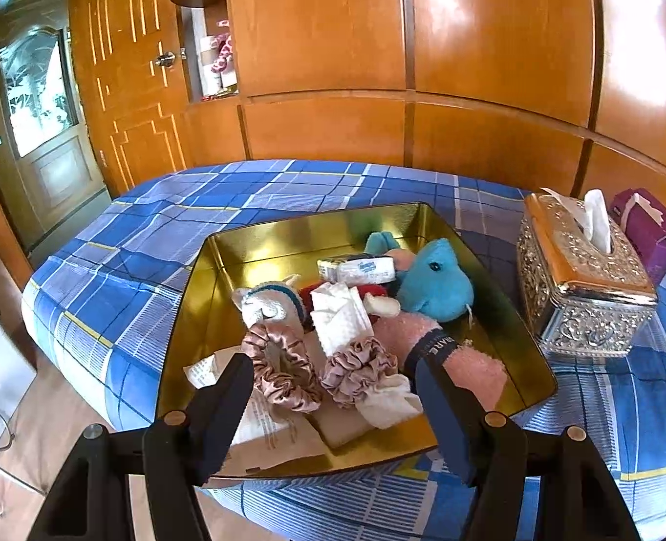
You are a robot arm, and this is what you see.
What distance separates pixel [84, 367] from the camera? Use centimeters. 26.8 centimeters.
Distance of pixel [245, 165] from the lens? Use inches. 25.9 inches.
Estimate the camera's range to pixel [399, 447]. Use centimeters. 18.7 centimeters.
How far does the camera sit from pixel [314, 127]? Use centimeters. 60.0 centimeters.
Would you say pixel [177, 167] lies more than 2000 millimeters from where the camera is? No.
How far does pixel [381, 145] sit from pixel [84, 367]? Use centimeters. 64.3 centimeters.
